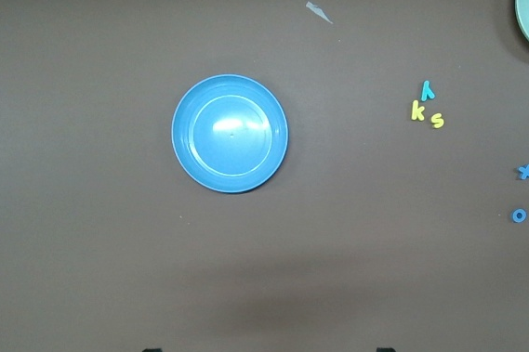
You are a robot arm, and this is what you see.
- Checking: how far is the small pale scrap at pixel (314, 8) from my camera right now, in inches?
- 23.8 inches.
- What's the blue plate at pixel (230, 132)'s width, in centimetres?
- 19.7 centimetres.
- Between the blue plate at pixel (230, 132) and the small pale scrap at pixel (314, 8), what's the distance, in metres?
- 0.253 metres.
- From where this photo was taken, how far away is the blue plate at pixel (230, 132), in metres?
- 0.628 metres.
